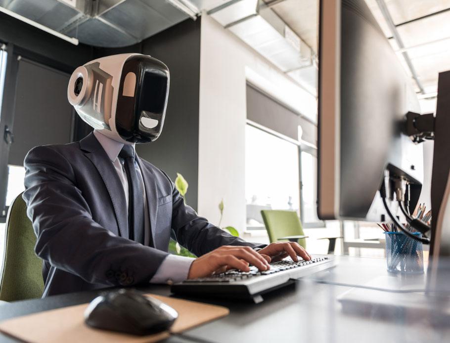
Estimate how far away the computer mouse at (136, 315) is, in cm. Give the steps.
Edge pixels: (88, 305), (176, 320)
Physical size ≈ 10.9 cm
Apparent size = √((176 − 88)² + (320 − 305)²) = 89 px
Focal length ≈ 350 px
Depth = focal length × physical size / apparent size = 350 × 10.9 / 89 = 42.9 cm
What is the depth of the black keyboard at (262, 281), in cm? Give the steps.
Edge pixels: (173, 294), (335, 259)
Physical size ≈ 29.0 cm
Apparent size = √((335 − 173)² + (294 − 259)²) = 166 px
Depth = focal length × physical size / apparent size = 350 × 29.0 / 166 = 61.1 cm
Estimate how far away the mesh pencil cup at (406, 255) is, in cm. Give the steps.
Edge pixels: (400, 232), (400, 273)
Physical size ≈ 10.3 cm
Apparent size = 273 − 232 = 41 px
Depth = focal length × physical size / apparent size = 350 × 10.3 / 41 = 87.9 cm
